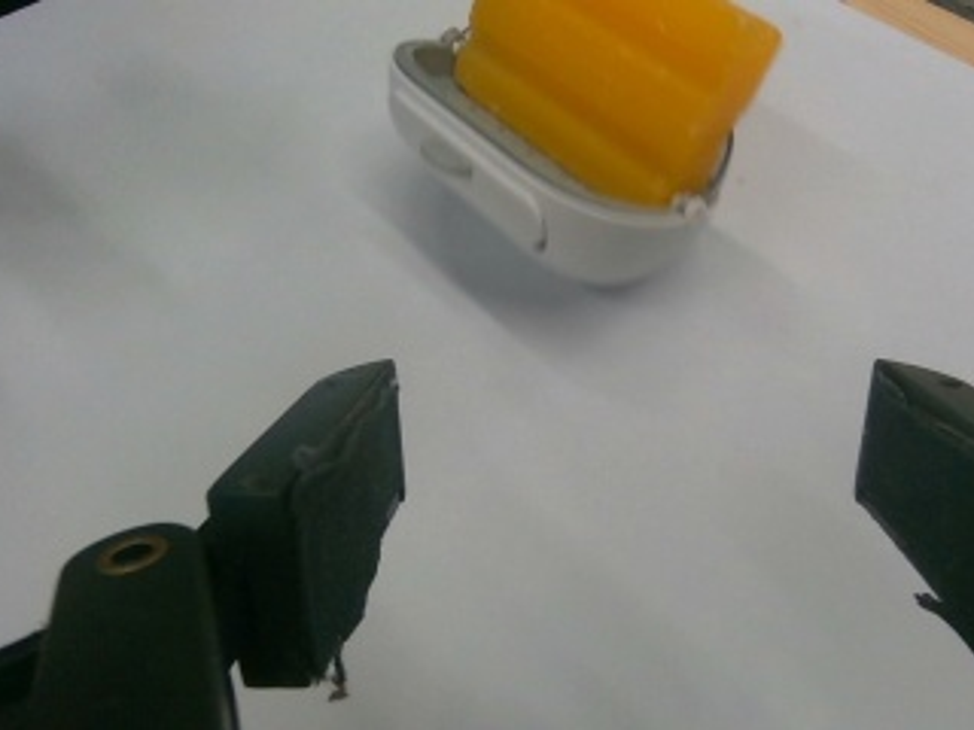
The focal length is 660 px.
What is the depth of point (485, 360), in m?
0.241
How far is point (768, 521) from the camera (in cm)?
20.9
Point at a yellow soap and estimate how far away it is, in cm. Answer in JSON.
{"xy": [616, 80], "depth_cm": 22.3}
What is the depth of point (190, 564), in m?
0.063
